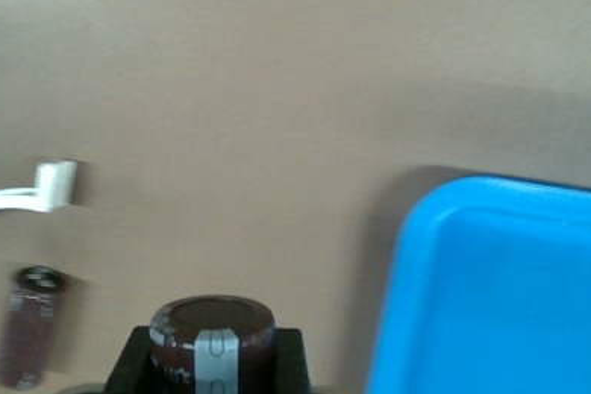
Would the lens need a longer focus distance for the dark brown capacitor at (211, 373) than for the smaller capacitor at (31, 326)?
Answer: no
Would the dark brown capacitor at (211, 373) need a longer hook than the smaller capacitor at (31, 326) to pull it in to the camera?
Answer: no
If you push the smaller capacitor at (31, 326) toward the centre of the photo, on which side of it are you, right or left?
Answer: left
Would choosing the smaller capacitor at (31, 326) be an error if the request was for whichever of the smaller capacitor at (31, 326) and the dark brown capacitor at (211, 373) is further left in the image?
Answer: no
